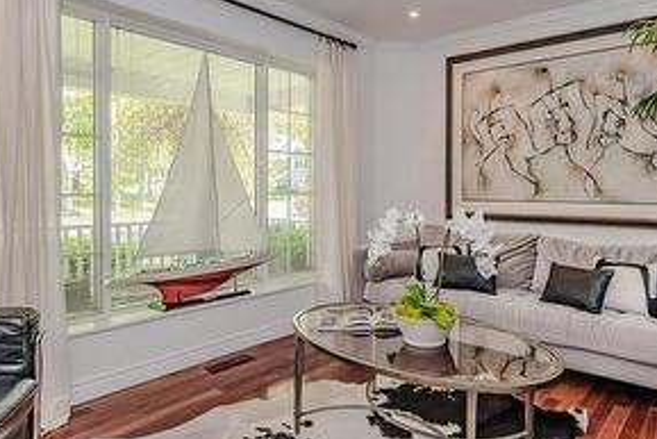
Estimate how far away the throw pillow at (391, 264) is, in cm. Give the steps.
Edge pixels: (365, 269), (417, 262)
Actual span ≈ 39.7 cm
Span in the image = sqrt((417 - 365)^2 + (269 - 262)^2) = 52 px
Focal length ≈ 500 px
Depth = focal length * actual span / span in the image = 500 * 39.7 / 52 = 381.7 cm
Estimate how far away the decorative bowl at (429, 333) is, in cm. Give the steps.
Edge pixels: (395, 321), (454, 327)
Actual span ≈ 24.9 cm
Span in the image = sqrt((454 - 395)^2 + (327 - 321)^2) = 59 px
Depth = focal length * actual span / span in the image = 500 * 24.9 / 59 = 211.0 cm
